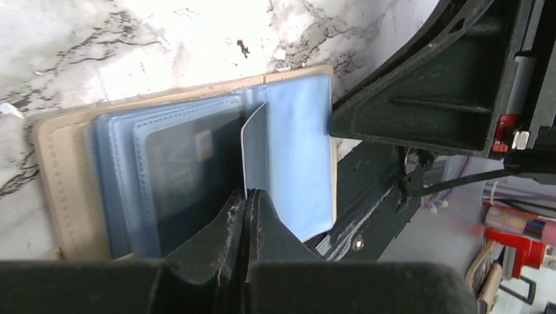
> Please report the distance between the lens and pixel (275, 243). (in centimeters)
8.9cm.
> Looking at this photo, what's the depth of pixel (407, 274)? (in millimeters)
34mm.
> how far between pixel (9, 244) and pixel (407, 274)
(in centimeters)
11.7cm.
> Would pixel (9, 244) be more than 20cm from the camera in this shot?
No.
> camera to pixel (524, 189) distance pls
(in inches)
24.9in.
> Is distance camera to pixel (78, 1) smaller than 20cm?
Yes.
